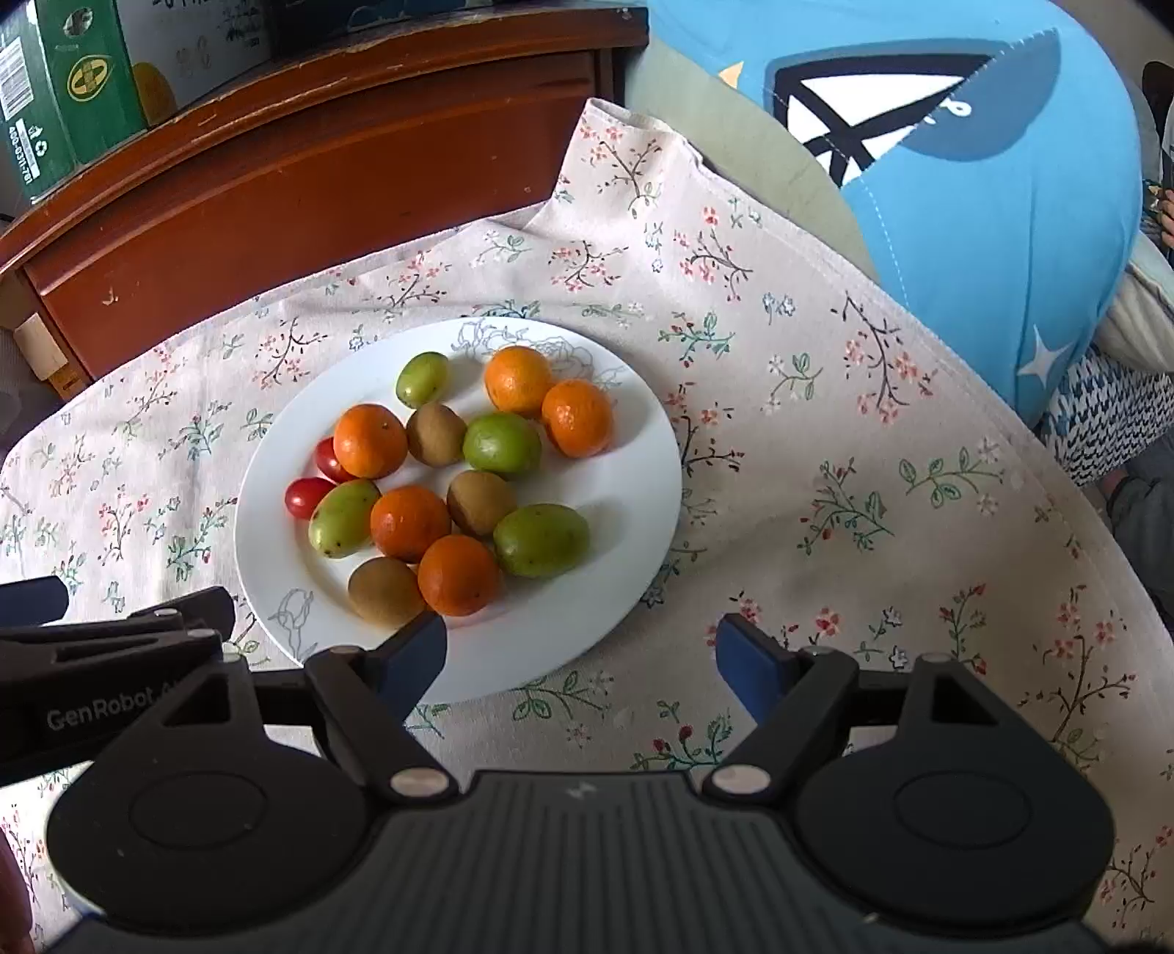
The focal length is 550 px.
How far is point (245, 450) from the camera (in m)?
0.265
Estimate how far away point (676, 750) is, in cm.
17.4
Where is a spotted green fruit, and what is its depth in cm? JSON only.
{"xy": [422, 382], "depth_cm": 25.4}
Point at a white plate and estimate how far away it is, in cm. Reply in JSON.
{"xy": [625, 492], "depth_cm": 22.8}
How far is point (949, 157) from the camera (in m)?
0.124
